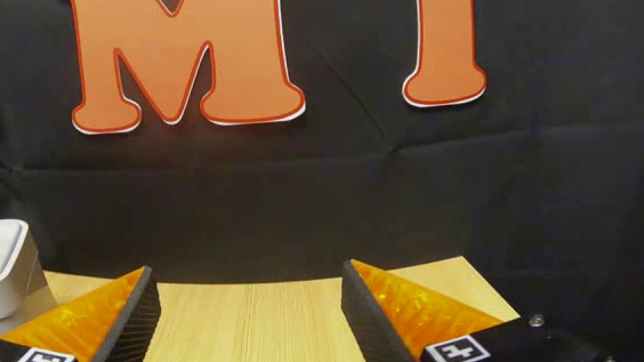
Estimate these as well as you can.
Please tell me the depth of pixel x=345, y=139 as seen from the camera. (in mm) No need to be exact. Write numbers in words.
five hundred eighty-one millimetres
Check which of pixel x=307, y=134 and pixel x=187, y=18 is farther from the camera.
pixel x=307, y=134
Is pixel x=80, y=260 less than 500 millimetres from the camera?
no
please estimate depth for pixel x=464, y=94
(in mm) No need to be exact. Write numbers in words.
five hundred seventy-five millimetres
